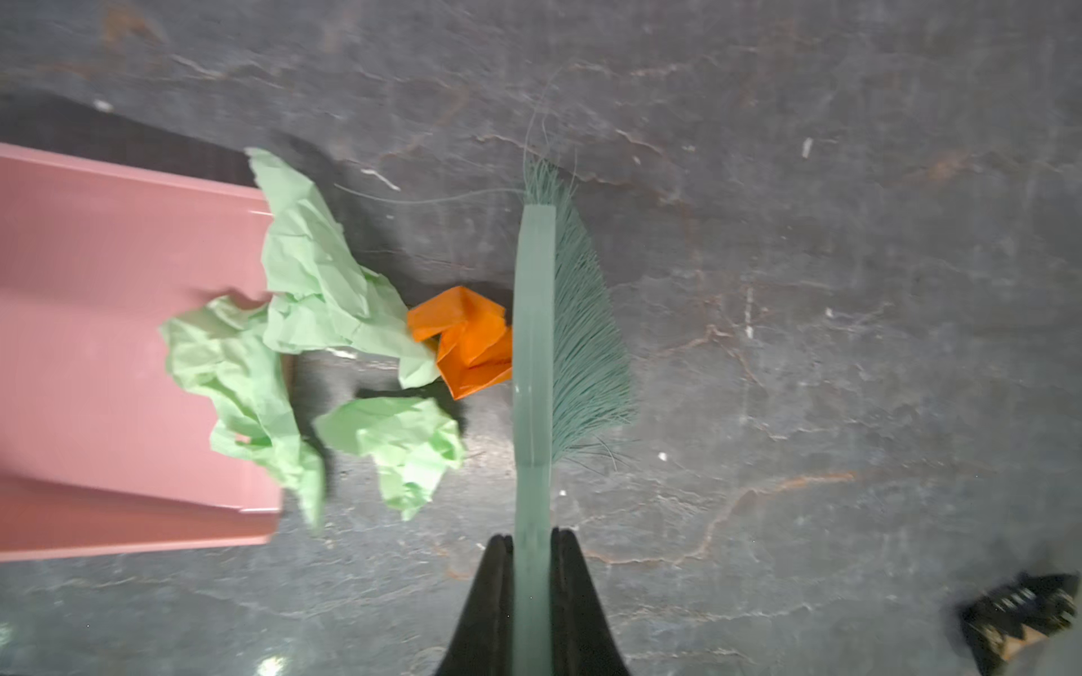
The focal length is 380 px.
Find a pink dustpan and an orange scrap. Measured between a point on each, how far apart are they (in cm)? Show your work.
Pink dustpan: at (125, 245), depth ≈ 15.1 cm
Orange scrap: at (460, 315), depth ≈ 15.7 cm
Gap across the image ≈ 13.5 cm
Depth gap = 15.7 - 15.1 = 0.6 cm
Distance = √(gap across the image² + depth gap²) = √(13.5² + 0.6²) = 13.5 cm
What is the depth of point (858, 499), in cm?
23.3
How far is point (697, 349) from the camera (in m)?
0.199
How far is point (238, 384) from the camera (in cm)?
15.6
